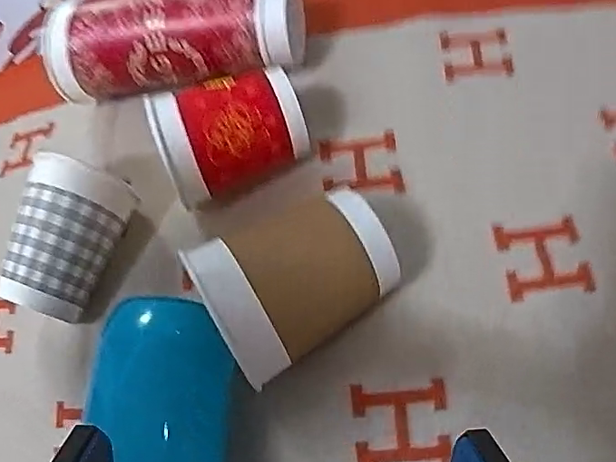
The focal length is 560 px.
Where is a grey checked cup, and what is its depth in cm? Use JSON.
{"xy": [65, 239], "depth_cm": 28.8}
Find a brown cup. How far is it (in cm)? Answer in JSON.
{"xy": [291, 278], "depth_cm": 23.2}
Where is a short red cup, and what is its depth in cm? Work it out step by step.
Position in the image: (232, 133)
Endpoints: (162, 157), (302, 114)
Size in the image = sqrt((302 - 162)^2 + (157 - 114)^2) = 146 px
Actual size ≈ 7.7 cm
Distance from the camera = focal length * actual size / size in the image = 560 * 7.7 / 146 = 29.5 cm
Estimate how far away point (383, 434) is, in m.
0.253
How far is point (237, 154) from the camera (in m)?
0.288
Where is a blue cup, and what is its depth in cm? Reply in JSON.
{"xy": [159, 411], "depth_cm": 23.2}
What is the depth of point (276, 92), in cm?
28.4
